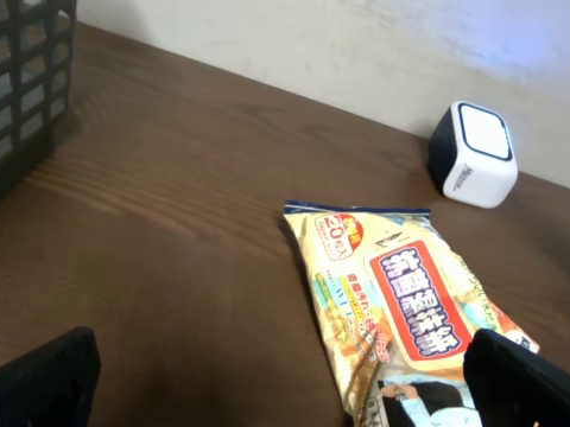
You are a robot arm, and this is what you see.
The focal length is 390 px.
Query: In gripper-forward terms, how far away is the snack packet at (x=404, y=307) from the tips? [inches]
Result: The snack packet at (x=404, y=307) is 5.5 inches ahead.
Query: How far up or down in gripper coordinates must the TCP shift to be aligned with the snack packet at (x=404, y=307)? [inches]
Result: It's 4.1 inches down.
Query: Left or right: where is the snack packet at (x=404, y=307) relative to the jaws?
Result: Looks like right.
